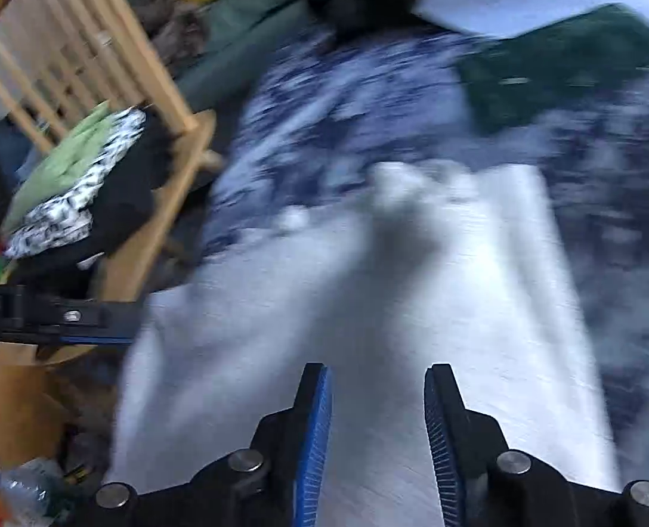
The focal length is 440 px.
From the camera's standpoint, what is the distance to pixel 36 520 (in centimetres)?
69.1

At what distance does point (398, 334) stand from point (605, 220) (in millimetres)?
143

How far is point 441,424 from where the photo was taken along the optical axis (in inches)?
3.06

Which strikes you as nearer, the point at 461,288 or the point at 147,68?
the point at 461,288

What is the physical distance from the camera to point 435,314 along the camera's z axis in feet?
0.613

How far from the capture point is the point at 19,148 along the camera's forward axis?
1.723m

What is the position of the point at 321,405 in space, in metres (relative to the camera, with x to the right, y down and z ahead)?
(-0.001, 0.029, 0.088)

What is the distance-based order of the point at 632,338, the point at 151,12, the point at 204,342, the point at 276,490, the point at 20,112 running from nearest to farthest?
1. the point at 276,490
2. the point at 632,338
3. the point at 204,342
4. the point at 20,112
5. the point at 151,12

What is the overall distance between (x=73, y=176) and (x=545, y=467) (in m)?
0.538

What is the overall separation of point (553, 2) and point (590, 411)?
407 millimetres

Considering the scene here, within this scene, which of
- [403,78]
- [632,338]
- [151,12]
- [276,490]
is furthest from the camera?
[151,12]

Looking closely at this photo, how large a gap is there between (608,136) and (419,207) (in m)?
0.159

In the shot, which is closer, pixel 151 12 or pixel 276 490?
pixel 276 490

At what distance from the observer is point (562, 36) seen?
327 millimetres

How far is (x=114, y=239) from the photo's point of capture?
47.5 cm

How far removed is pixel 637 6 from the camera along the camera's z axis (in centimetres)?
29.6

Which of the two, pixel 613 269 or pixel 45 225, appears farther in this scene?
pixel 45 225

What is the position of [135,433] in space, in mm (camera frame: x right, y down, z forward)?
(-140, 122, 285)

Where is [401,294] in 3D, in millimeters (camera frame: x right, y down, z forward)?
(35, 14, 199)

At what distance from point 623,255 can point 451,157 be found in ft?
0.500

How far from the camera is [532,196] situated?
0.228m

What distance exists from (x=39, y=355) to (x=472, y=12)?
2.107 ft

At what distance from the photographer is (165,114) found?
577 mm
